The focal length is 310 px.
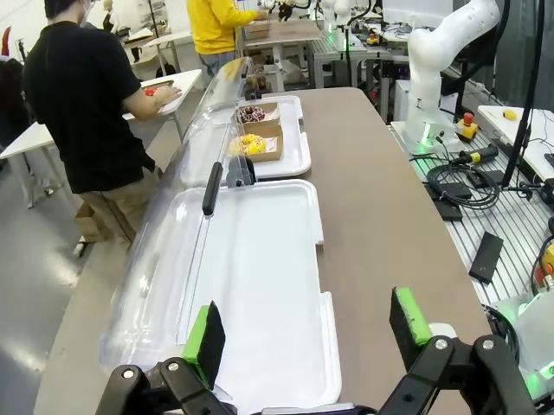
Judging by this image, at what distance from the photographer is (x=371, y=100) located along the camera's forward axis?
264.9cm

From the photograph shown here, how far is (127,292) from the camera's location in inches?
11.89

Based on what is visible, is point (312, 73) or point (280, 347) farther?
point (312, 73)

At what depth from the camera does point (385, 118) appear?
2.482m

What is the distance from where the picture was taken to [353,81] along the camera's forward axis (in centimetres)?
236.7

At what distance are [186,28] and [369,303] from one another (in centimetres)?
383.6

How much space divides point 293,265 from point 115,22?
531.3 cm

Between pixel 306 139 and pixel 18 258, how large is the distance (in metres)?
2.386

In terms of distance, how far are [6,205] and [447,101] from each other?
4.147 metres

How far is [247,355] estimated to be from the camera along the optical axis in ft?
1.307

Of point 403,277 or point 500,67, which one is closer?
point 403,277

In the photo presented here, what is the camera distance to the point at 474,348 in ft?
0.265

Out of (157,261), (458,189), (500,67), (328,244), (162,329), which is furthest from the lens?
(500,67)

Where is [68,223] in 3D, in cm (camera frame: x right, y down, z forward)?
(-162.0, 9.5, 208.5)

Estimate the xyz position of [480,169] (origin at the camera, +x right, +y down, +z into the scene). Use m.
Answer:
(0.674, -0.137, 0.875)

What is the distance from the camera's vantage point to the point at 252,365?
1.268 feet

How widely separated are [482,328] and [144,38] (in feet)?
14.808

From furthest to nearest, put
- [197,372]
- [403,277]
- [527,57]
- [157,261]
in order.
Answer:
[527,57], [403,277], [157,261], [197,372]

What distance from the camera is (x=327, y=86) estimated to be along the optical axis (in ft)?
9.544

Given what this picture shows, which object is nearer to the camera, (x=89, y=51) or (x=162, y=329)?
(x=162, y=329)

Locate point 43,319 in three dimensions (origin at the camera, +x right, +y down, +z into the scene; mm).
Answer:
(-1390, 648, 1432)

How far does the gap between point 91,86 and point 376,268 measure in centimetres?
84.3

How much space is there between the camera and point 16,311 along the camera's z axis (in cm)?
146.4
